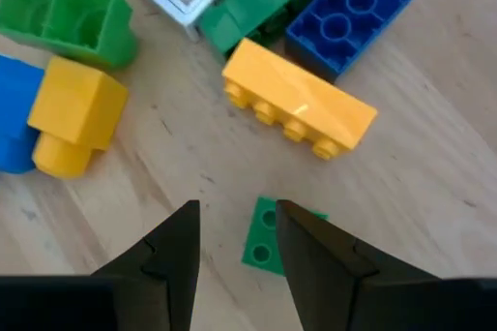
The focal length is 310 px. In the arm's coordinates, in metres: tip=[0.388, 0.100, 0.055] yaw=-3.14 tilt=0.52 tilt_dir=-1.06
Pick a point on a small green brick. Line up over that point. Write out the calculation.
Small green brick: pixel (267, 237)
Where the gripper would land: (251, 205)
Error right in the picture ≈ 0.007 m
Error up in the picture ≈ -0.014 m
Picture right, in the arm's axes = (cos(yaw), sin(yaw)) = (cos(-3.14), sin(-3.14)) = (-1.000, -0.002)
Picture up, in the arm's axes = (-sin(yaw), cos(yaw)) = (0.002, -1.000)
Move = error right * picture right + error up * picture up = 0.007 * (-1.000, -0.002) + (-0.014) * (0.002, -1.000) = (-0.007, 0.014) m
New position = tip + move = (0.388, 0.100) + (-0.007, 0.014) = (0.381, 0.114) m
Distance to move = sqrt((-0.007)^2 + 0.014^2) = 0.016 m
Lined up already (within 0.02 m)? 0.016 < 0.02, so yes
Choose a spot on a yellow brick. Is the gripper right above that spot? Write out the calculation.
Yellow brick: pixel (298, 94)
Where the gripper would land: (251, 205)
Error right in the picture ≈ 0.021 m
Error up in the picture ≈ 0.047 m
Picture right, in the arm's axes = (cos(yaw), sin(yaw)) = (cos(-3.14), sin(-3.14)) = (-1.000, -0.002)
Picture up, in the arm's axes = (-sin(yaw), cos(yaw)) = (0.002, -1.000)
Move = error right * picture right + error up * picture up = 0.021 * (-1.000, -0.002) + 0.047 * (0.002, -1.000) = (-0.021, -0.047) m
New position = tip + move = (0.388, 0.100) + (-0.021, -0.047) = (0.367, 0.053) m
Distance to move = sqrt((-0.021)^2 + (-0.047)^2) = 0.051 m
Lined up (within 0.02 m)? 0.051 >= 0.02, so no
